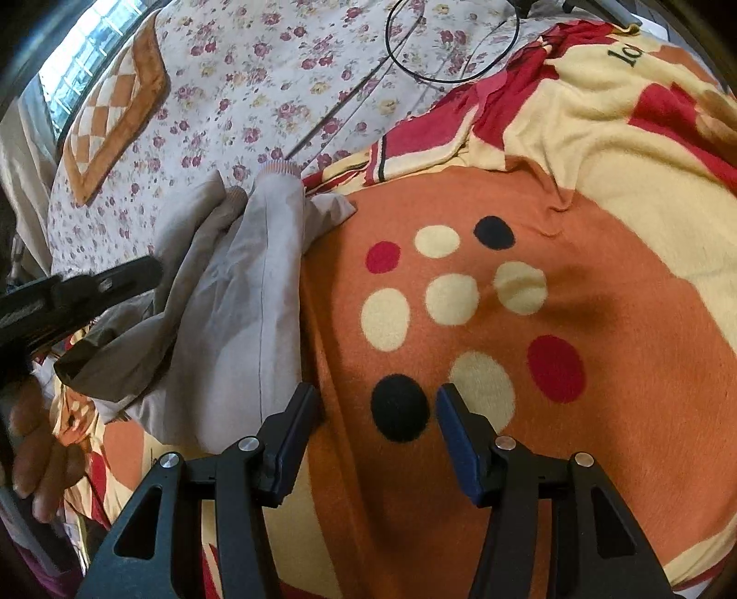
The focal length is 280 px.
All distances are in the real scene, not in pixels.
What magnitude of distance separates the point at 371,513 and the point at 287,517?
0.164 feet

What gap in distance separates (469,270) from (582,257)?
2.75 inches

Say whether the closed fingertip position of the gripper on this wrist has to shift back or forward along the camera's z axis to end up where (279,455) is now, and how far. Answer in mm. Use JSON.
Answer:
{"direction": "back", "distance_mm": 56}

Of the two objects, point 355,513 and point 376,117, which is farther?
point 376,117

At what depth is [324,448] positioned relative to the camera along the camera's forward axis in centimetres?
12.9

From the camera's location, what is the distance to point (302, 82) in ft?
0.943

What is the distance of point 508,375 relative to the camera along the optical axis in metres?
0.117

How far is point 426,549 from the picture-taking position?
88 mm

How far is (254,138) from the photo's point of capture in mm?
324

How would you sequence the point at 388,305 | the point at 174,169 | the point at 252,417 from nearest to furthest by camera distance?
the point at 252,417 < the point at 388,305 < the point at 174,169

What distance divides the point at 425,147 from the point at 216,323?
249 mm

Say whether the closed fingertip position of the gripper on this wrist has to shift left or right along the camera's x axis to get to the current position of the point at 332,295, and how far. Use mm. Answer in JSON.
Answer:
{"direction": "left", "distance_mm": 28}

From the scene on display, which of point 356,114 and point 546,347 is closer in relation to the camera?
point 546,347

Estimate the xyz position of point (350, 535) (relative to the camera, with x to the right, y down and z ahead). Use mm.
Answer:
(-11, 101, 103)

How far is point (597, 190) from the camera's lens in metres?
0.122

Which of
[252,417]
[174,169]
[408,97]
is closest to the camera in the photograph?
[252,417]

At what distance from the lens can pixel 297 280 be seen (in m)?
0.165

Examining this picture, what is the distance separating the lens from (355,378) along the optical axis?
14.5cm

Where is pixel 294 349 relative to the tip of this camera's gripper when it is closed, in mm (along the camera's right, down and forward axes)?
(-43, -19, 17)

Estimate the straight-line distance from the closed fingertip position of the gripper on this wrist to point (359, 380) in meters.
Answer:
0.017

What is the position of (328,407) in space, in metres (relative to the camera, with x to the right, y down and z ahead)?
(-0.023, 0.046, 0.137)

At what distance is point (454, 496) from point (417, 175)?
0.258 metres

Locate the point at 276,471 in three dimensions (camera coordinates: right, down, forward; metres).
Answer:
(-0.028, 0.044, 0.069)

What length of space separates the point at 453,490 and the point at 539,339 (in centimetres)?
7.9

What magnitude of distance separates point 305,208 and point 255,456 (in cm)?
18.6

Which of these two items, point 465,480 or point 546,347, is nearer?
point 465,480

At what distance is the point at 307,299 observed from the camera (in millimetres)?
180
